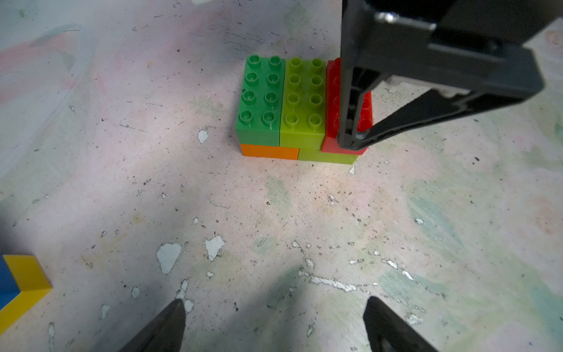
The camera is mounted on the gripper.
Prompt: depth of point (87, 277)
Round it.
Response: 15 cm

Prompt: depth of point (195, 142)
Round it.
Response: 18 cm

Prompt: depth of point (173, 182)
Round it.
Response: 17 cm

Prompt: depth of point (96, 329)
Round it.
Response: 14 cm

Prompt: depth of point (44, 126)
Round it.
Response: 19 cm

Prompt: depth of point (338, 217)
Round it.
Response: 15 cm

